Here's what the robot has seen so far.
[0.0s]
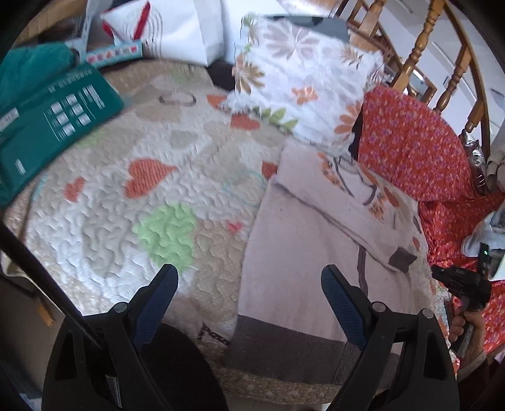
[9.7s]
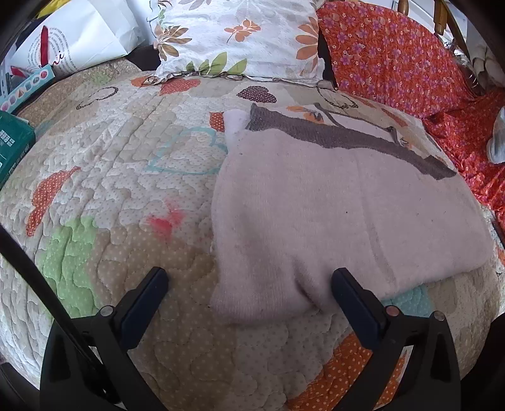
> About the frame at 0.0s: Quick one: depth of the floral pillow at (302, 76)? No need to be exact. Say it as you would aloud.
Four hundred forty-seven millimetres.
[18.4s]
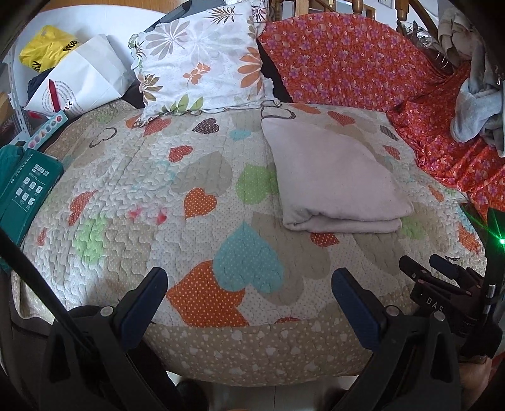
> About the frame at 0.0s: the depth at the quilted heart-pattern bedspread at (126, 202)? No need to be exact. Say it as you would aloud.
Two hundred thirty-three millimetres.
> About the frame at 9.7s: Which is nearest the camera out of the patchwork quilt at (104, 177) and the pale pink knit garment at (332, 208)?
The pale pink knit garment.
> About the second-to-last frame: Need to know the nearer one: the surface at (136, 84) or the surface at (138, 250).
The surface at (138, 250).
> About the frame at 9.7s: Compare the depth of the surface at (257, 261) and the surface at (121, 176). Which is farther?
The surface at (121, 176).
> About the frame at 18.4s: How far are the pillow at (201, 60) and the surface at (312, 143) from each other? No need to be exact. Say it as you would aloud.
Four hundred eighteen millimetres.
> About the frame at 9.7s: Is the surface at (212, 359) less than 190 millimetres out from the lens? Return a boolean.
True
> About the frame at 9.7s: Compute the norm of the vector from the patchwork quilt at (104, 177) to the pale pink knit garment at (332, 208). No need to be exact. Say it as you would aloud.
Two hundred six millimetres.
